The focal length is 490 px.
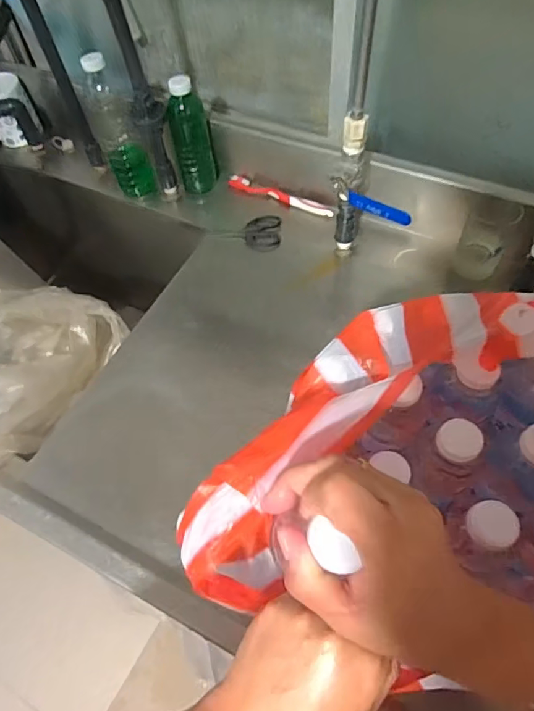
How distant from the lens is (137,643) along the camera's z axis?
1.259 metres

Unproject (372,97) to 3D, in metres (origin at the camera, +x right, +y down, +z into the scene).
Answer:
(0.149, -0.364, 0.690)

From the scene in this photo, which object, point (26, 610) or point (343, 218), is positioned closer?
point (343, 218)

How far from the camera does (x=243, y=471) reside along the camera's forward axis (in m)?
0.294

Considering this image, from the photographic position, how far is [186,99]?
704 millimetres

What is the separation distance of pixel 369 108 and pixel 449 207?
0.189m

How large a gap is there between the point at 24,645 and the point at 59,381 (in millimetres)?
1099

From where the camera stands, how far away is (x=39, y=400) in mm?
622

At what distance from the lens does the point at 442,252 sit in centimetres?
67.2

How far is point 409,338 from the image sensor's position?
0.403 m

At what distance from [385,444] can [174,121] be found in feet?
1.891

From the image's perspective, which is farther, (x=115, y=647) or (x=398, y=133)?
(x=115, y=647)

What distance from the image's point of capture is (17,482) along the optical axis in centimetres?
57.7

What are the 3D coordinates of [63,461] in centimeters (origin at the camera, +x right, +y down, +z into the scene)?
(-23.5, 12.2, 56.7)

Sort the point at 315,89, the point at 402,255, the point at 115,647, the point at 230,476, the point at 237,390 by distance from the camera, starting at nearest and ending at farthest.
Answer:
the point at 230,476 < the point at 237,390 < the point at 402,255 < the point at 315,89 < the point at 115,647

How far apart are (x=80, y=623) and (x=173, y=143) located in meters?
1.247

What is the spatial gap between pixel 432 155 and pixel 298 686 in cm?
69.6

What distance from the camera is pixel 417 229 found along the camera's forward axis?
0.708 meters

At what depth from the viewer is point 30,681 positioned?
51.17 inches

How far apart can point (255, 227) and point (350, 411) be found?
1.632 feet

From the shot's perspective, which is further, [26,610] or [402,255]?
[26,610]

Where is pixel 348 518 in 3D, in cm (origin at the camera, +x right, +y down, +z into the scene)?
(3.6, 7.1, 21.5)

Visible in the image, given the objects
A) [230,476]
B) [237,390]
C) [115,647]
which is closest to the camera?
[230,476]
